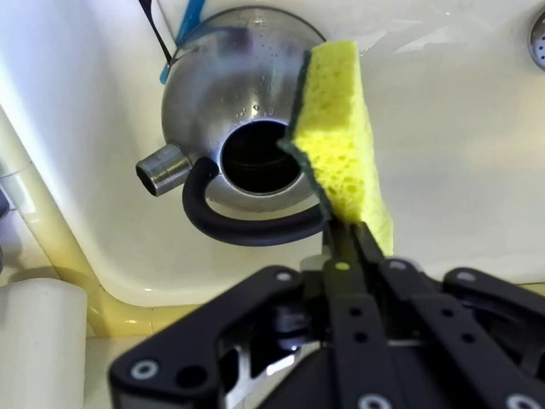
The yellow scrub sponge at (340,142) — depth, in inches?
~5.5 in.
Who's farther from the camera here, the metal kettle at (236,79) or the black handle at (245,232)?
The metal kettle.
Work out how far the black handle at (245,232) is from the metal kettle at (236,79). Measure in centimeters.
~15.0 cm.
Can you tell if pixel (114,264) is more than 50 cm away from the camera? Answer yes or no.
No.
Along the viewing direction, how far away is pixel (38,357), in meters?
~0.326 m.
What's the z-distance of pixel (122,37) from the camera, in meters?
~0.406 m.
